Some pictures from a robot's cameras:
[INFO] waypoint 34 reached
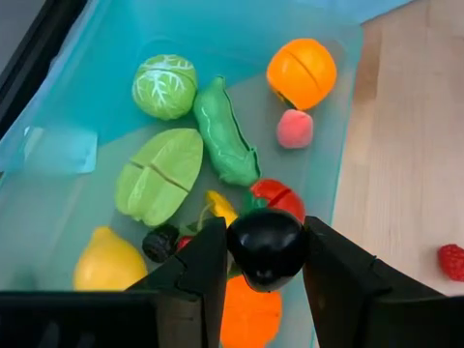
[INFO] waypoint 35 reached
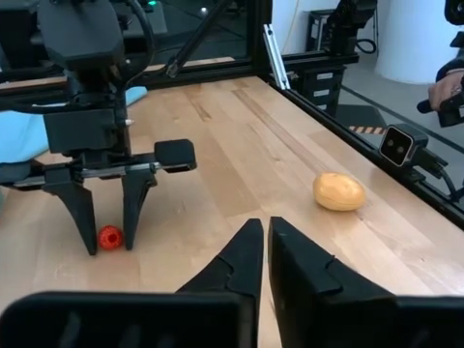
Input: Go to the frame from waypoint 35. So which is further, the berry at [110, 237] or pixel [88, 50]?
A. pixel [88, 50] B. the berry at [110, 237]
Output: B. the berry at [110, 237]
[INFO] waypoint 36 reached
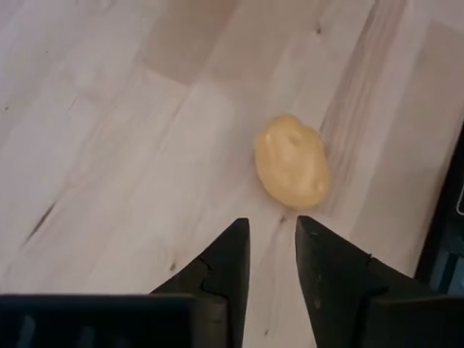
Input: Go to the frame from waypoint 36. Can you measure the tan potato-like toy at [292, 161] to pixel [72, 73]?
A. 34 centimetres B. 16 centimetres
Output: B. 16 centimetres
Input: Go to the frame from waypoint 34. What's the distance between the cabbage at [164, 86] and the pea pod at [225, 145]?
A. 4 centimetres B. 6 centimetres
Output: B. 6 centimetres
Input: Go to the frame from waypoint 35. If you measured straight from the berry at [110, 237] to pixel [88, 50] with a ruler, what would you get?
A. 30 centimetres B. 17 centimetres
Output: B. 17 centimetres
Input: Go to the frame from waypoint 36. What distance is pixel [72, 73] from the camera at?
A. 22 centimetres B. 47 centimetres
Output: A. 22 centimetres
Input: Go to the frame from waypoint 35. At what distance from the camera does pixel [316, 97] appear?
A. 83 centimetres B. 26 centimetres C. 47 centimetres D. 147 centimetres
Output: A. 83 centimetres
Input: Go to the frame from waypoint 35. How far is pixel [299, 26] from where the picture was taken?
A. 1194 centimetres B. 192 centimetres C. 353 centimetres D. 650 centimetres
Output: C. 353 centimetres
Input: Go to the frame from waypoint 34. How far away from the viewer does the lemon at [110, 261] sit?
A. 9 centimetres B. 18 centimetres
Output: B. 18 centimetres
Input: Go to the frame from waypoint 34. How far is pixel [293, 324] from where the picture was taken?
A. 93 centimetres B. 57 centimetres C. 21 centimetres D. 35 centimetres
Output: C. 21 centimetres
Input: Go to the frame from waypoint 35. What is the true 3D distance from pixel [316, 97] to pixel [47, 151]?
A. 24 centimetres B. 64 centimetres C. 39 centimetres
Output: B. 64 centimetres
